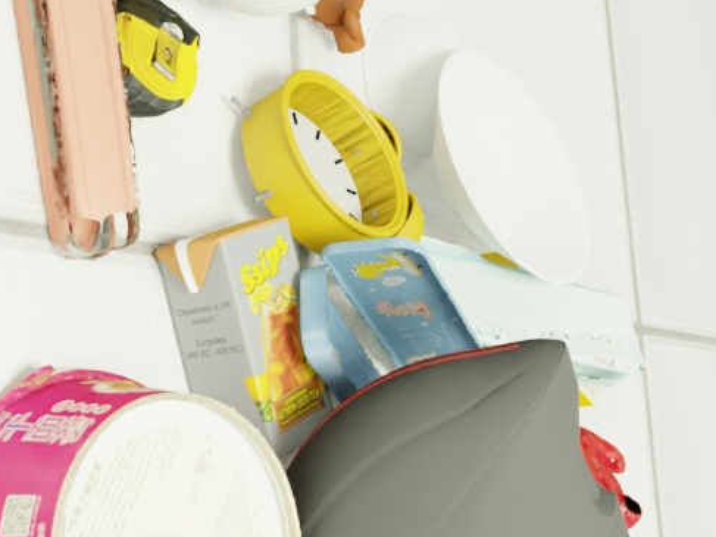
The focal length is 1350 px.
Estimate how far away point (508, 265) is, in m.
0.974
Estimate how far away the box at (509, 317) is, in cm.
90.6
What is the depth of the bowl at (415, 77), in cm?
96.5
